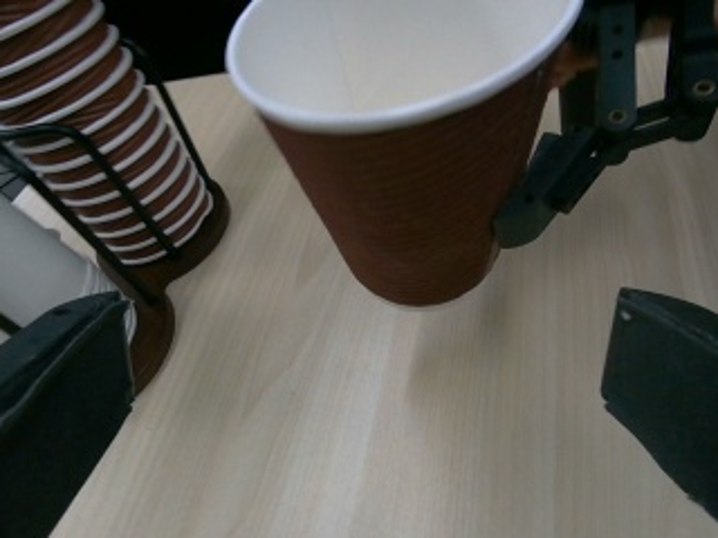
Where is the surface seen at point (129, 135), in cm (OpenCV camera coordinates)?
(-13.3, -7.7, 27.2)

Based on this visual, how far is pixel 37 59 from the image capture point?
8.90 inches

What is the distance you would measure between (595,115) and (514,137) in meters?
0.048

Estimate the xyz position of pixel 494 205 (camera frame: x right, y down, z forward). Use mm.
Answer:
(40, -19, 148)

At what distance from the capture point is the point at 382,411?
0.789 ft

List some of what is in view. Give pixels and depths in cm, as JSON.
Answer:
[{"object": "cup", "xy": [402, 169], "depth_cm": 11.7}]

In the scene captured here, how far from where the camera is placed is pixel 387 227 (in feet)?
0.459

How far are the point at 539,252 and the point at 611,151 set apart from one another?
12.7 cm

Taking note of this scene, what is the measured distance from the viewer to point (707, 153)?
0.297 m

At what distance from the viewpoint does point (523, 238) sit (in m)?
0.159

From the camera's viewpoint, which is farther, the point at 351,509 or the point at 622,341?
the point at 351,509

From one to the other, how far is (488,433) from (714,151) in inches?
8.68

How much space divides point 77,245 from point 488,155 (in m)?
0.376

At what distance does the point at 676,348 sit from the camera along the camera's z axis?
2.92 inches

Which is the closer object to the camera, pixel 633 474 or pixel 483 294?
pixel 633 474

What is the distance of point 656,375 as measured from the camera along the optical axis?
78mm

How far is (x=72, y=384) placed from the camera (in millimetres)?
67
